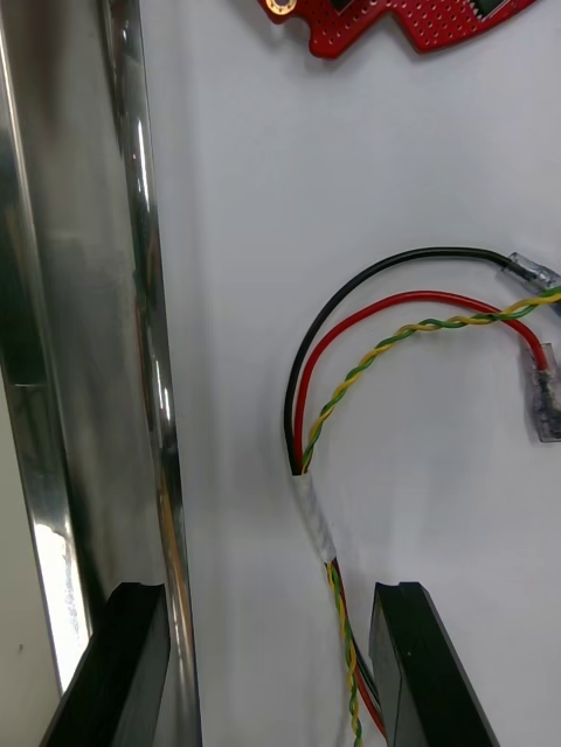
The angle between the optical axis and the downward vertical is 14°.
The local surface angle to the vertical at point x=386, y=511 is 90°.
